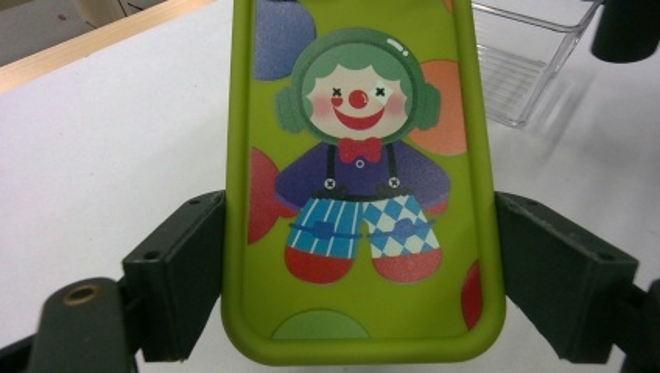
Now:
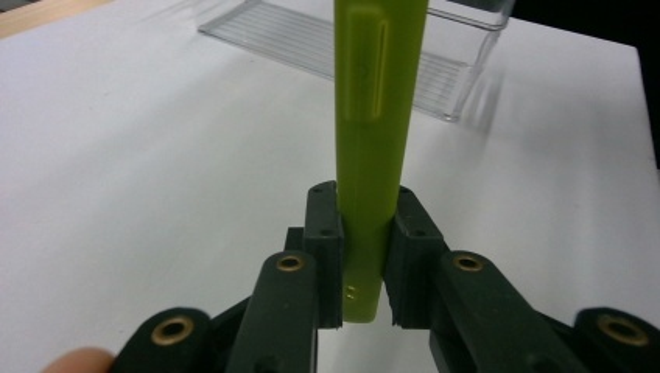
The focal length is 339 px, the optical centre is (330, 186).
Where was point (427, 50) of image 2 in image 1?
[505, 50]
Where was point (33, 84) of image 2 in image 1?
[144, 75]
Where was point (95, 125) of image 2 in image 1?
[184, 111]
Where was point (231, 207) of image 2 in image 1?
hidden
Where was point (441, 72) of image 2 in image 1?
[515, 73]
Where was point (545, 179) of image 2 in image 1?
[617, 198]
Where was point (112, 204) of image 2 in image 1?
[188, 179]
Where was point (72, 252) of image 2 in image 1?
[154, 214]
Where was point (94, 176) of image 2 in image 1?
[177, 154]
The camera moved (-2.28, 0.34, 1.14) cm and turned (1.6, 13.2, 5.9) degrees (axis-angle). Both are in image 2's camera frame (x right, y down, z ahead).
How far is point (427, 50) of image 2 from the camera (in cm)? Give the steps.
In image 1: (505, 50)
Lens distortion: small
Corrected for the turn = (505, 50) rotated by (-1.6, -13.2, -5.9) degrees = (401, 59)
Parallax in x = 401 - 427 = -26 px
Pixels from centre = 401 - 330 = 71 px
Depth = (focal length · move right - pixels from centre · move ahead) / parallax = (339 · (-2.28) - 71 · 1.14) / (-26) = (-772.92 - 80.94) / (-26) = -853.86 / (-26) = 32.8 cm
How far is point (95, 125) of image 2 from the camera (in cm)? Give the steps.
In image 1: (184, 111)
Lens distortion: small
Corrected for the turn = (184, 111) rotated by (-1.6, -13.2, -5.9) degrees = (73, 133)
Parallax in x = 73 - 95 = -22 px
Pixels from centre = 73 - 330 = -257 px
Depth = (focal length · move right - pixels from centre · move ahead) / parallax = (339 · (-2.28) - (-257) · 1.14) / (-22) = (-772.92 - (-292.98)) / (-22) = -479.94 / (-22) = 21.8 cm
